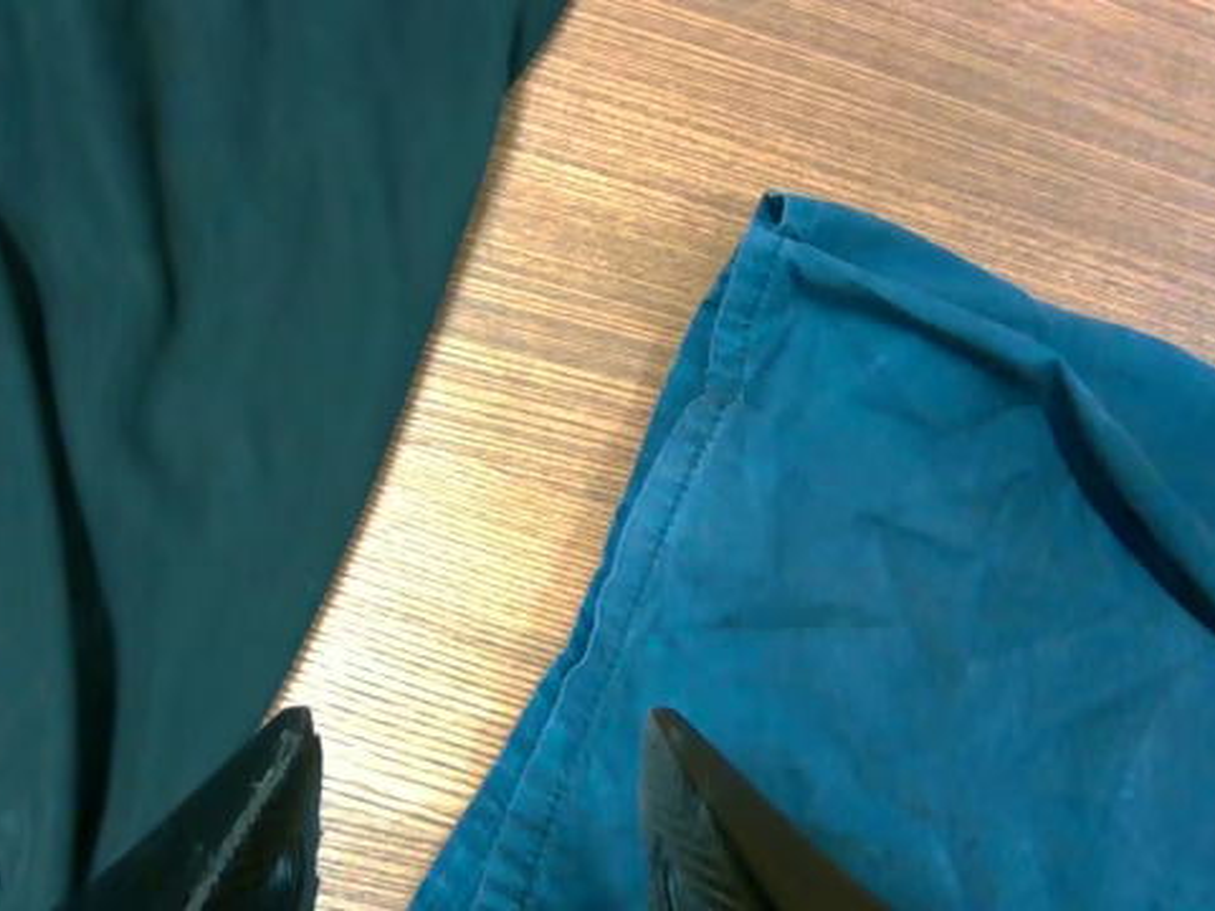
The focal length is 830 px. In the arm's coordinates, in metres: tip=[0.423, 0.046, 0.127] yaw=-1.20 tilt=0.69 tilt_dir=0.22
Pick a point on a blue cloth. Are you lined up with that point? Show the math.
Blue cloth: pixel (892, 557)
Going straight down, the gripper lands at: (422, 689)
Offset right in the picture ≈ 0.145 m
Offset up in the picture ≈ 0.040 m
Picture right, in the arm's axes = (cos(yaw), sin(yaw)) = (cos(-1.20), sin(-1.20)) = (0.362, -0.932)
Picture up, in the arm's axes = (-sin(yaw), cos(yaw)) = (0.932, 0.362)
Move = offset right × picture right + offset up × picture up = 0.145 × (0.362, -0.932) + 0.040 × (0.932, 0.362) = (0.090, -0.121) m
New position = tip + move = (0.423, 0.046) + (0.090, -0.121) = (0.513, -0.075) m
Distance to move = √(0.090² + (-0.121)²) = 0.151 m
Lined up (within 0.02 m)? 0.151 ≥ 0.02, so no
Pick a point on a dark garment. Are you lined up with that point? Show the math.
Dark garment: pixel (8, 380)
Going straight down, the gripper lands at: (422, 689)
Offset right in the picture ≈ -0.112 m
Offset up in the picture ≈ 0.078 m
Picture right, in the arm's axes = (cos(yaw), sin(yaw)) = (cos(-1.20), sin(-1.20)) = (0.362, -0.932)
Picture up, in the arm's axes = (-sin(yaw), cos(yaw)) = (0.932, 0.362)
Move = offset right × picture right + offset up × picture up = -0.112 × (0.362, -0.932) + 0.078 × (0.932, 0.362) = (0.032, 0.133) m
New position = tip + move = (0.423, 0.046) + (0.032, 0.133) = (0.455, 0.179) m
Distance to move = √(0.032² + 0.133²) = 0.137 m
Lined up (within 0.02 m)? 0.137 ≥ 0.02, so no
